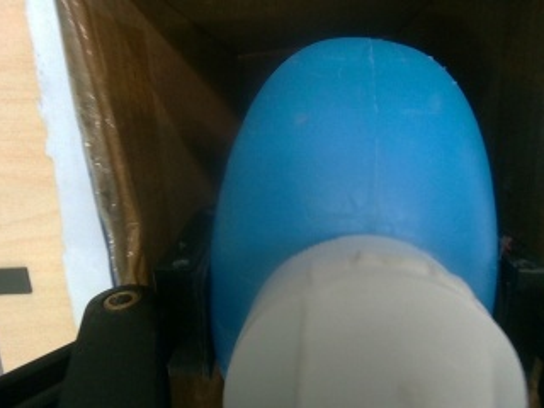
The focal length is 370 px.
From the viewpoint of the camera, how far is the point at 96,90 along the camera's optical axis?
7.5 centimetres

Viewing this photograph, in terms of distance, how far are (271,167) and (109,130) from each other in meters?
0.034

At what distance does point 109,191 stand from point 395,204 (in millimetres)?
58

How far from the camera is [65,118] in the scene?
25.2 cm

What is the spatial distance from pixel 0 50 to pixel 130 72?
239mm

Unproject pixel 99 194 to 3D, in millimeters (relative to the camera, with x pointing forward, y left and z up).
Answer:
(79, 35, 2)

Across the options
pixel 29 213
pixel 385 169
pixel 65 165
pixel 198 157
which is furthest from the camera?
pixel 29 213

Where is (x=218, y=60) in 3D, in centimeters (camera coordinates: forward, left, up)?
(16.8, 2.4, 6.4)

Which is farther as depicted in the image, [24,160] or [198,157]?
[24,160]

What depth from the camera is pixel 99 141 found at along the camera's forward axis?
0.251ft

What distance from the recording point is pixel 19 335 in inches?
12.14

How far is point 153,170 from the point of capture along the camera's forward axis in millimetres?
95

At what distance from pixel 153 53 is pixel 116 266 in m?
0.061

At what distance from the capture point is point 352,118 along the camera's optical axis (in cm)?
7.2

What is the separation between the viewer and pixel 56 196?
0.278 metres

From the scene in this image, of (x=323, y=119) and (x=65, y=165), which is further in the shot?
(x=65, y=165)

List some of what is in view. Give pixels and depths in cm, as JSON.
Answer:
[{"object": "blue-and-white bottle", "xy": [356, 211], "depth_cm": 6.8}]

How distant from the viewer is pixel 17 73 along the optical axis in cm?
26.3
